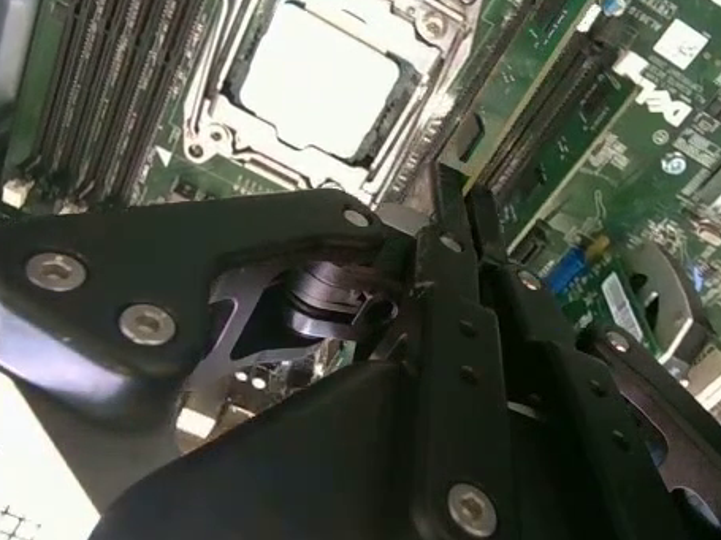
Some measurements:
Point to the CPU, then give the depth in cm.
x=311, y=73, 20.1 centimeters
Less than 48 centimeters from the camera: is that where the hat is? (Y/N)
The camera can't see the hat from here.
